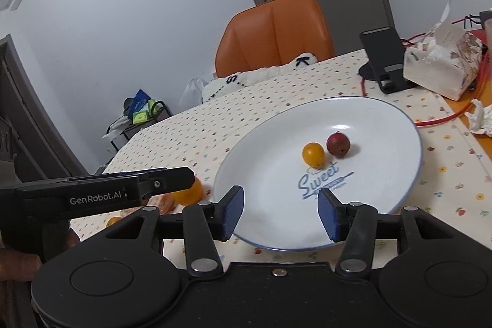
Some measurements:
**Question:** Say the depth of the white plate near <391, 125>. No need to be exact. Say it as you would aloud.
**Answer:** twenty-four centimetres

**Question:** From the camera, how far is the small orange fruit near <313, 154>? No need to be exact. Say it as you would aloud.
**Answer:** twenty-six centimetres

**Question:** In this image, is the dark red fruit near <338, 145> narrower than 5 centimetres? Return a boolean.
**Answer:** true

**Question:** So how far is the small orange fruit near <313, 154> from the white plate near <391, 125>? No need to be exact. Say it as you would aloud.
**Answer:** nine centimetres

